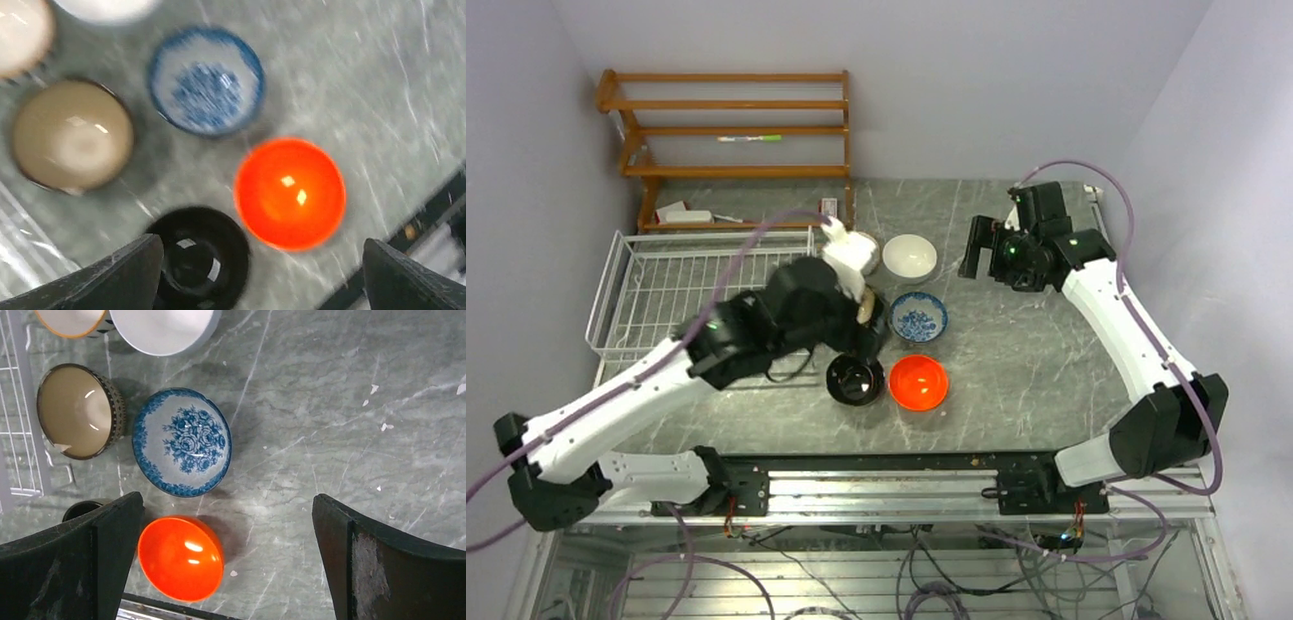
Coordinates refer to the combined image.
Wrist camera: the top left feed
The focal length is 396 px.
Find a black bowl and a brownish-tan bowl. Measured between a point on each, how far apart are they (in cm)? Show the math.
Black bowl: pixel (201, 264), depth ≈ 41.0 cm
Brownish-tan bowl: pixel (71, 135), depth ≈ 41.1 cm
Difference across the image ≈ 19.1 cm
Depth difference = 41.1 − 41.0 = 0.1 cm
Straight-line distance = √(difference across the image² + depth difference²) = √(19.1² + 0.1²) = 19.1 cm
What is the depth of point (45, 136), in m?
0.390
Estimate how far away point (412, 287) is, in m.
0.103
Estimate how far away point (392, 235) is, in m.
0.475
